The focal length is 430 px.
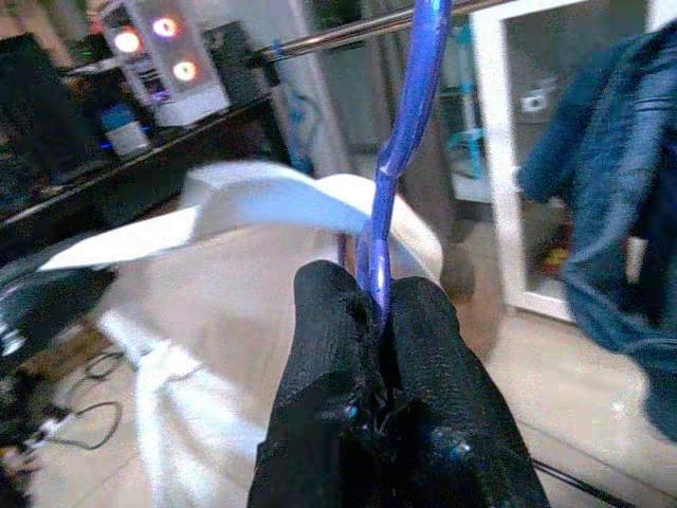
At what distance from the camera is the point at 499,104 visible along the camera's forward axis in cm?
88.8

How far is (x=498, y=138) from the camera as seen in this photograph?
925 mm

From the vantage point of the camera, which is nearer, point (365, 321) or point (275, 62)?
point (365, 321)

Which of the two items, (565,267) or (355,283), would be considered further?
(565,267)

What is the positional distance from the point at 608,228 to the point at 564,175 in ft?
0.574

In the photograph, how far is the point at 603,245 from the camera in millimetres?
375

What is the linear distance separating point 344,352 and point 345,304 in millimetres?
12

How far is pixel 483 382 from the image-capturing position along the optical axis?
6.3 centimetres

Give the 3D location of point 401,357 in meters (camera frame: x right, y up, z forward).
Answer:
(0.010, -0.017, 0.068)

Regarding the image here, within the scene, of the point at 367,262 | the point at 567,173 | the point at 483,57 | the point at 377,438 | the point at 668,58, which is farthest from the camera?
the point at 483,57

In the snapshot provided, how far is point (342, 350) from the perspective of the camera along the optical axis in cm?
6.5

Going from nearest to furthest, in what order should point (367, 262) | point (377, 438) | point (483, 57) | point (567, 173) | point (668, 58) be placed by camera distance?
point (377, 438)
point (367, 262)
point (668, 58)
point (567, 173)
point (483, 57)

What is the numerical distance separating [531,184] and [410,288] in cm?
51.4

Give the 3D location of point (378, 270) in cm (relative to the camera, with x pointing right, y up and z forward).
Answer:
(0.8, -0.4, 8.5)

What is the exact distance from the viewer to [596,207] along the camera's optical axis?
15.19 inches

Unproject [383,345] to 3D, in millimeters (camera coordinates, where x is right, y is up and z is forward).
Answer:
(8, -17, 75)

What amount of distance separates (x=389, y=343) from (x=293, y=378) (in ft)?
0.064

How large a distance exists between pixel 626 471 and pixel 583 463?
0.072m

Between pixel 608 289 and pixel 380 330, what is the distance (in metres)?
0.411

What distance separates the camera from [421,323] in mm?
71

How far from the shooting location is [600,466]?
82.7cm

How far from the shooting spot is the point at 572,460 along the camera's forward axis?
84.7cm
